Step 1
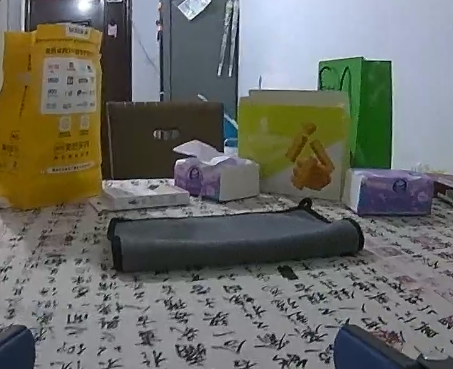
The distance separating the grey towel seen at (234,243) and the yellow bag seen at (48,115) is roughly 40.1 cm.
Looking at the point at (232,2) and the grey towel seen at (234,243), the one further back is the point at (232,2).
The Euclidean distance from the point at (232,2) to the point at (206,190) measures 290.3 cm.
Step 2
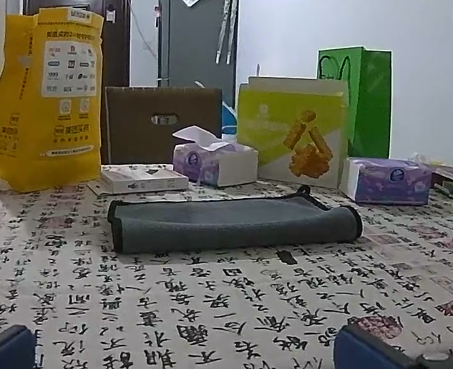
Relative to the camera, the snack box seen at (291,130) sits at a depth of 86.1 cm.
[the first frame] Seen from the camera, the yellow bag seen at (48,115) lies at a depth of 71.5 cm.
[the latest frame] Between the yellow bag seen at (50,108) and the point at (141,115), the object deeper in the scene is the point at (141,115).
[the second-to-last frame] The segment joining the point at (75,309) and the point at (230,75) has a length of 324.4 cm.
